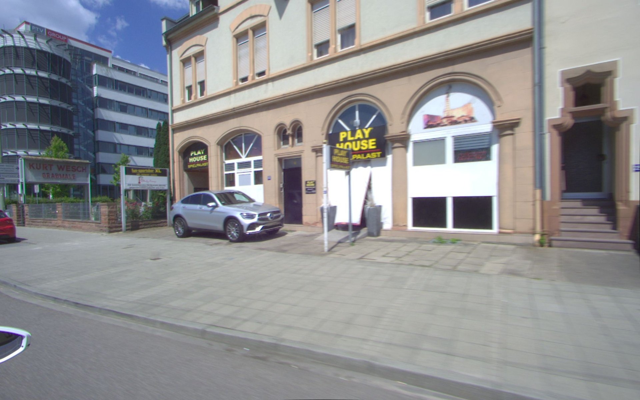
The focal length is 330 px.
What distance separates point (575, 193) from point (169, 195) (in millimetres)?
16328

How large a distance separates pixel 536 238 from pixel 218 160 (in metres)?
12.3

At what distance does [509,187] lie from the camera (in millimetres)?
8094

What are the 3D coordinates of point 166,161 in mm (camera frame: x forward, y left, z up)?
(17162, 8051, 2241)

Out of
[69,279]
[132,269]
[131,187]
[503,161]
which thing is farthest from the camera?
[131,187]

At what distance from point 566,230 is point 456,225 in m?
2.41

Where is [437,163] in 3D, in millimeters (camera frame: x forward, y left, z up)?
(9329, -3345, 1170)

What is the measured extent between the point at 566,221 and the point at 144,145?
58.1m

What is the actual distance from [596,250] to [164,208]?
17054 millimetres

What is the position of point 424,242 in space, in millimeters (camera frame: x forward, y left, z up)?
(8731, -2785, -923)

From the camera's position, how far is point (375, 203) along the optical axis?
390 inches

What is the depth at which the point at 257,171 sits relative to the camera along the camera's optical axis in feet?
46.0

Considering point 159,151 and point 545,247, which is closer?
point 545,247

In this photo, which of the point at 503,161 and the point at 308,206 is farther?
the point at 308,206

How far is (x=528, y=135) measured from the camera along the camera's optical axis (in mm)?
7833

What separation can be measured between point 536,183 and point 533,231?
3.62ft

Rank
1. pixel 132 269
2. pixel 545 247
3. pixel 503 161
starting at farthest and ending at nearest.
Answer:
pixel 503 161, pixel 545 247, pixel 132 269

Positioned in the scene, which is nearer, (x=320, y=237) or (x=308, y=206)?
(x=320, y=237)

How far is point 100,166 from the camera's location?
48086 millimetres

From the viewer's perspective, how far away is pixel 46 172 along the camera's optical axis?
2373 centimetres

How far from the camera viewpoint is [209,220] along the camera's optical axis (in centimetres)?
1086

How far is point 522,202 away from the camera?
796 cm

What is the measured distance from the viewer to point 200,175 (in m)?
17.6
